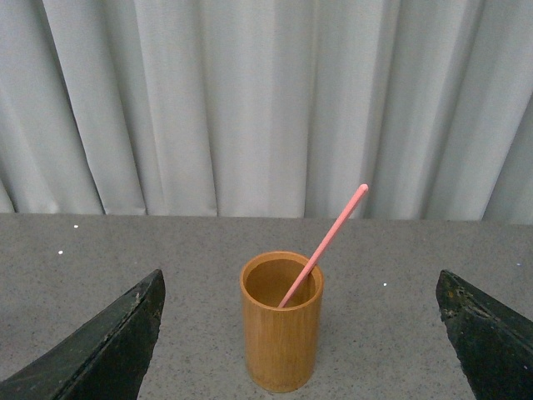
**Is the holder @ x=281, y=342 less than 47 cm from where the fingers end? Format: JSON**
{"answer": true}

